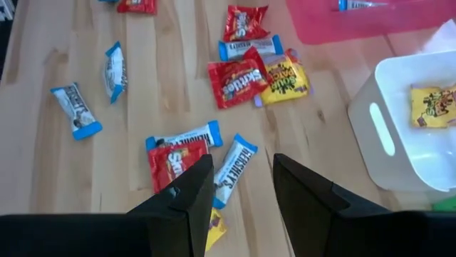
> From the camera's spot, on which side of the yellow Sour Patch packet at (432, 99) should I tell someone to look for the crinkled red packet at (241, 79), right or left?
left
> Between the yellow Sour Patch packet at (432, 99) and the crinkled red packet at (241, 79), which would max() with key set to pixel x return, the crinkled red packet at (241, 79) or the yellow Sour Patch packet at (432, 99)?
the yellow Sour Patch packet
